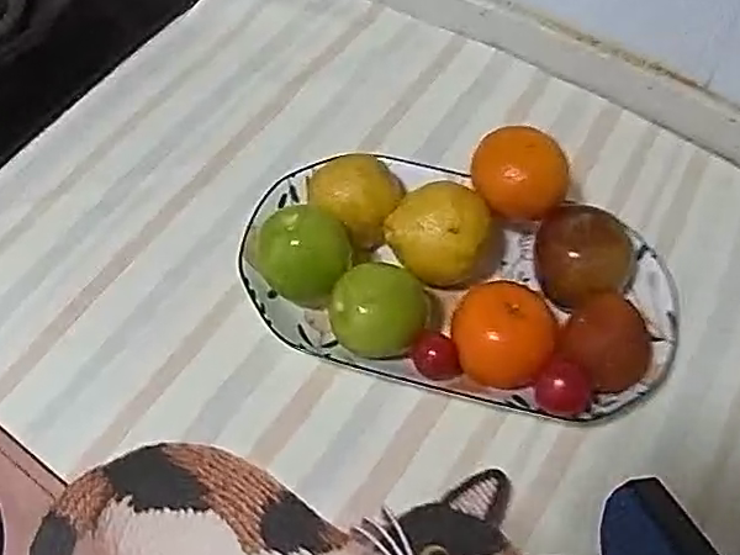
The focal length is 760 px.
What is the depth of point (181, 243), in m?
0.51
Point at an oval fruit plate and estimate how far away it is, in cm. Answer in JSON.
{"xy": [302, 326], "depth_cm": 45.5}
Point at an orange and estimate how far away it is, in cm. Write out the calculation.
Location: (501, 326)
Edge pixels: (450, 324), (554, 345)
Size in pixels = √((554 − 450)² + (345 − 324)²) = 106 px
True size ≈ 6.0 cm
Distance from the camera = focal length × true size / size in pixels = 760 × 6.0 / 106 = 43.0 cm
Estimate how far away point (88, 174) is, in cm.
55.2
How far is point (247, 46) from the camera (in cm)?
62.6
